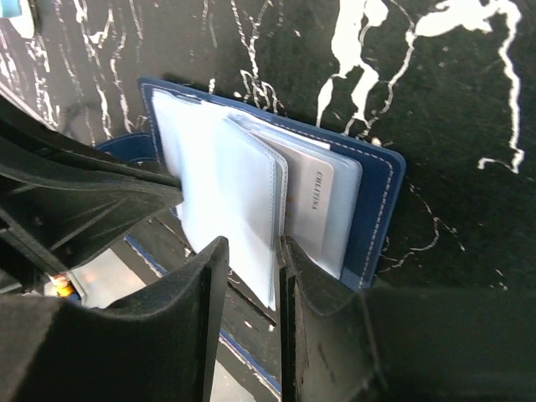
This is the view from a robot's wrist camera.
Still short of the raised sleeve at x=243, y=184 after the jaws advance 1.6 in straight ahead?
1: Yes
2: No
2
